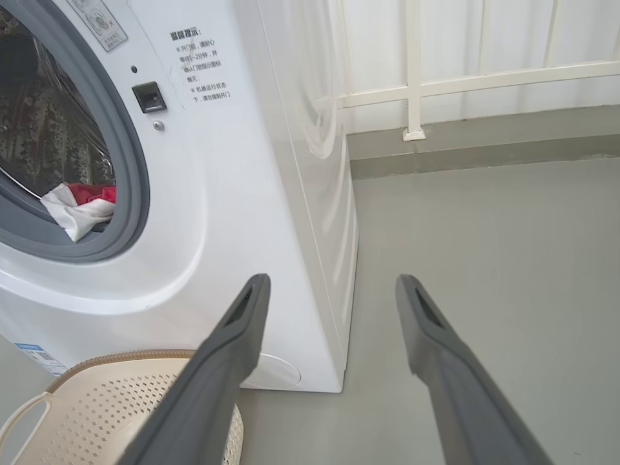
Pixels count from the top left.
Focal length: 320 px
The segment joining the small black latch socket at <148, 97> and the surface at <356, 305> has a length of 530mm.
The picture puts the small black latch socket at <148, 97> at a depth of 275mm.
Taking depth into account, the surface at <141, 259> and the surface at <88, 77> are 203mm apart.
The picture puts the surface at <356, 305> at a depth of 667mm.
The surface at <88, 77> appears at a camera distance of 271mm.
